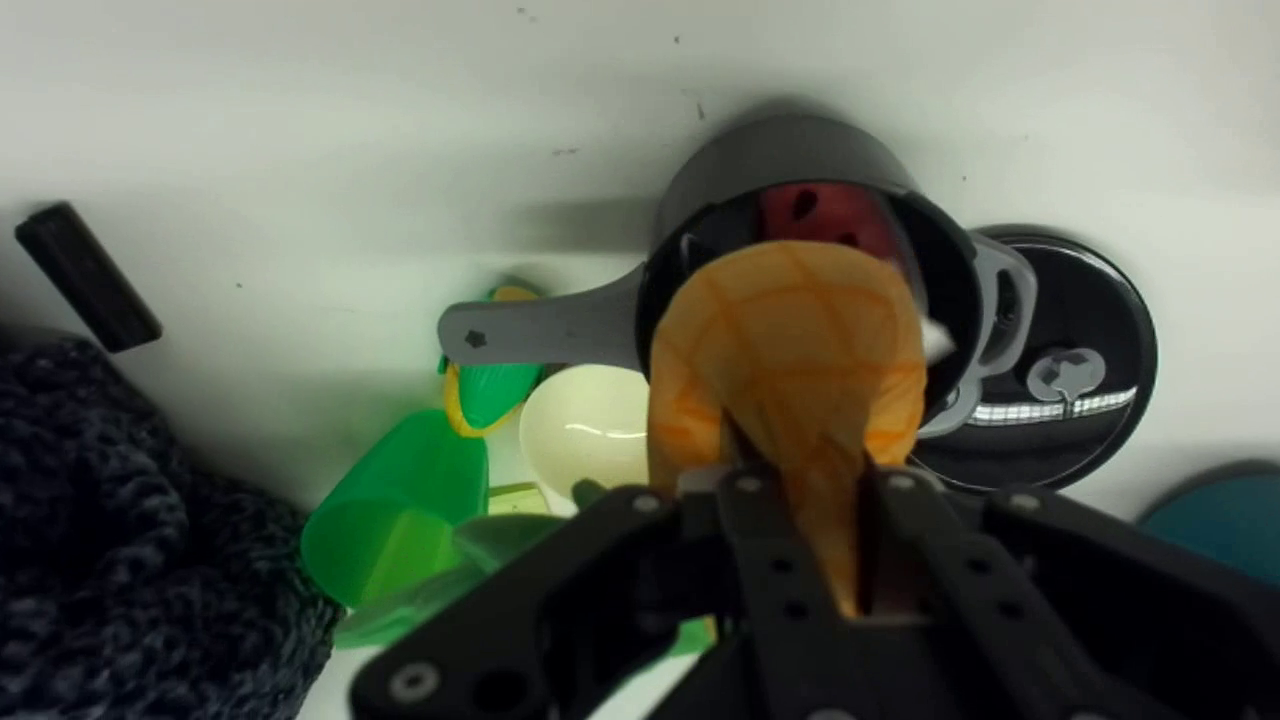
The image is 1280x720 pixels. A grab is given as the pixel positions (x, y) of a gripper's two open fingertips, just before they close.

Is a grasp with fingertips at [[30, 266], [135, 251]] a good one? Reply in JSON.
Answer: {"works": true}

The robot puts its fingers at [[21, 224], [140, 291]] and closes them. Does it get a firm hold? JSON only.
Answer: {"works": false, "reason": "slips"}

